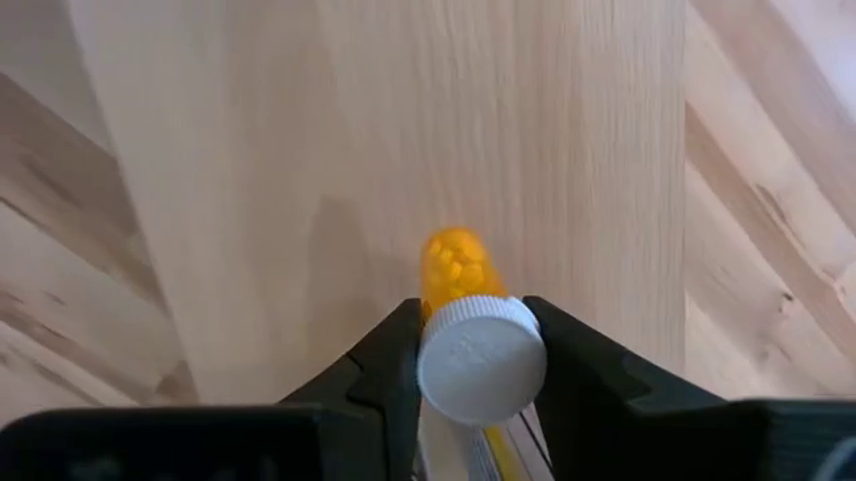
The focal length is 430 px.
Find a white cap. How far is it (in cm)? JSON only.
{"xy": [483, 354], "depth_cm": 8.2}
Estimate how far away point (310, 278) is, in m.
0.157
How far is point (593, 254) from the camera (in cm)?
16.8
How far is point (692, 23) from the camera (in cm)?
19.7
